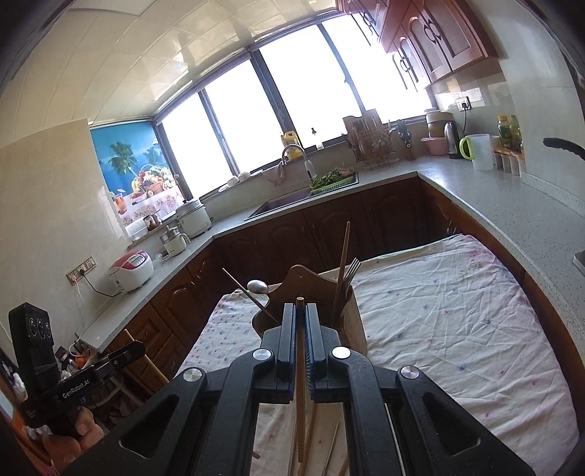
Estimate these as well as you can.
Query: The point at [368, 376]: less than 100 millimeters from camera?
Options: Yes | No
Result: Yes
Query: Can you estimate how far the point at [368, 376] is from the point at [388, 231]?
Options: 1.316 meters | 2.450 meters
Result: 1.316 meters
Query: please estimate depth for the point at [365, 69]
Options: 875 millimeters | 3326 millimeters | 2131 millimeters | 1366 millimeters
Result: 1366 millimeters
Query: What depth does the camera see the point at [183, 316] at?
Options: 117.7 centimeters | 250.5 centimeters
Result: 117.7 centimeters
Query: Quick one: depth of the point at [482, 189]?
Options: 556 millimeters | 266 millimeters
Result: 556 millimeters
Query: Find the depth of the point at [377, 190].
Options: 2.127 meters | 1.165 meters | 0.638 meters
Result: 1.165 meters
